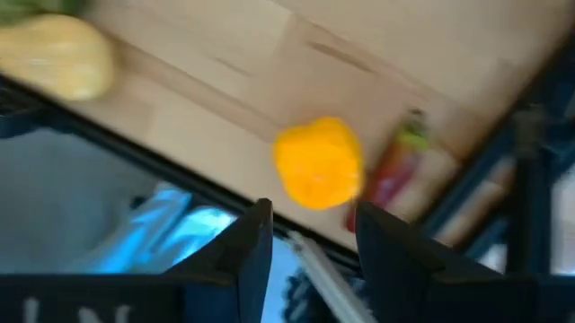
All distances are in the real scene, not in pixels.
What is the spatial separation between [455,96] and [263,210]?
0.764 ft

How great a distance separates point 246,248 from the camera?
6.7 centimetres

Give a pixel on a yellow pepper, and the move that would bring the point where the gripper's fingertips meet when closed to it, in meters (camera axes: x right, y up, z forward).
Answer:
(319, 163), offset (0.015, 0.017, 0.108)

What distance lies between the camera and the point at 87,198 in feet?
4.204

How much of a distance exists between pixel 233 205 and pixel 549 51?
0.311 meters

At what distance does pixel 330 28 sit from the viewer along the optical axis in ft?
0.799

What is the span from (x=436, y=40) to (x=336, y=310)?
0.894 ft

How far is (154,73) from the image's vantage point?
0.925ft

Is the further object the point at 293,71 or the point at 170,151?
the point at 170,151

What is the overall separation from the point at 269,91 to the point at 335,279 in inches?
8.25

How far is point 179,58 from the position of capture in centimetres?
27.3

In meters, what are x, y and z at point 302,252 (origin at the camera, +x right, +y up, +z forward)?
(0.019, -0.100, 0.319)

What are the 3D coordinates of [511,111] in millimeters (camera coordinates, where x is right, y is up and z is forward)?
(194, 43, 246)

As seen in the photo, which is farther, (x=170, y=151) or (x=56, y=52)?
(x=170, y=151)

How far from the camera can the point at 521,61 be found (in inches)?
9.13

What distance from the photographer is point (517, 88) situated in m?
0.241

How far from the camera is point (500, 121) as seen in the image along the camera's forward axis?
252 millimetres

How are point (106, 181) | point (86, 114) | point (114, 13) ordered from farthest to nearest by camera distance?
point (106, 181)
point (86, 114)
point (114, 13)
